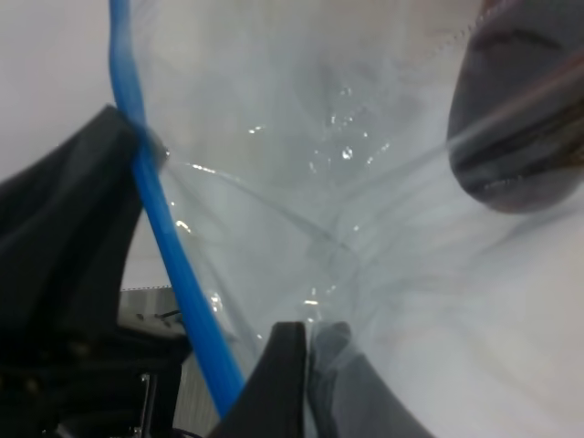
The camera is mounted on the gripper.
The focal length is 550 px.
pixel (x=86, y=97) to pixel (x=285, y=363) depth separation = 82.9 cm
